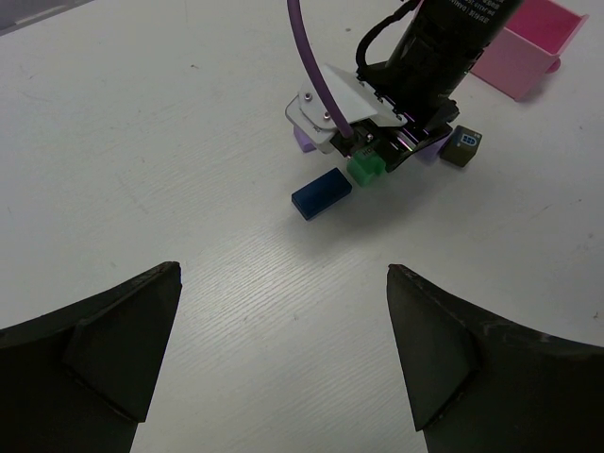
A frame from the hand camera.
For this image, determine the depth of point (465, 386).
Approximately 80 millimetres.
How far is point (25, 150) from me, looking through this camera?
Approximately 414 millimetres.
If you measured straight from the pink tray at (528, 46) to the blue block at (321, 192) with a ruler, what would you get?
Approximately 276 millimetres.
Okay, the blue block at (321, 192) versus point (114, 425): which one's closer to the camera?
Point (114, 425).
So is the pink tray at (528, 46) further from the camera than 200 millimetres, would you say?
Yes.
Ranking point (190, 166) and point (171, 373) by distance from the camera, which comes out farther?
Point (190, 166).
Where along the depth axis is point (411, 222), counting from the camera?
Approximately 397 millimetres.
